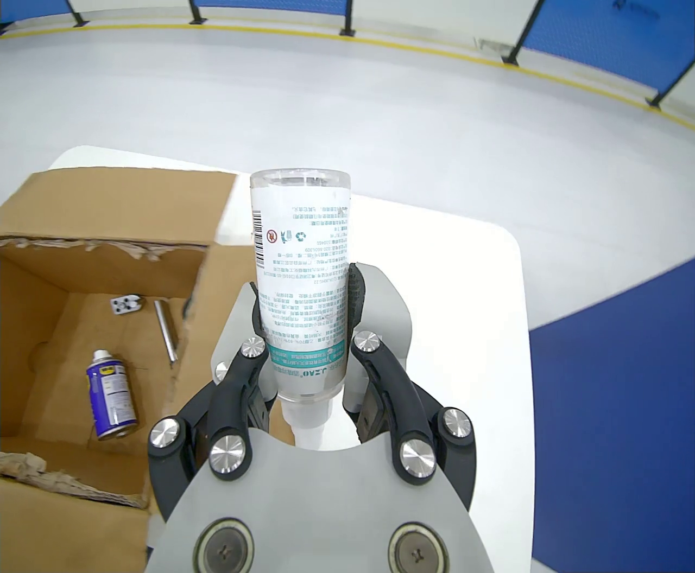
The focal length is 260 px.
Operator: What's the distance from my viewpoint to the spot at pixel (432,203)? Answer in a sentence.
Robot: The spot at pixel (432,203) has a depth from the camera of 1.356 m.
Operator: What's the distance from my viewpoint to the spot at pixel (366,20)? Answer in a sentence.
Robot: The spot at pixel (366,20) has a depth from the camera of 2.086 m.
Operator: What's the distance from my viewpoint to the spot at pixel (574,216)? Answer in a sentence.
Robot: The spot at pixel (574,216) has a depth from the camera of 1.341 m.
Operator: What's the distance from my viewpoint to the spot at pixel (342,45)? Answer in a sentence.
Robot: The spot at pixel (342,45) has a depth from the camera of 2.052 m.
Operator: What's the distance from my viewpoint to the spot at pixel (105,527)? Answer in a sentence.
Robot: The spot at pixel (105,527) has a depth from the camera of 0.172 m.
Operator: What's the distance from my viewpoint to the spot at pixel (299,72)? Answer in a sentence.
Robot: The spot at pixel (299,72) has a depth from the camera of 1.860 m.
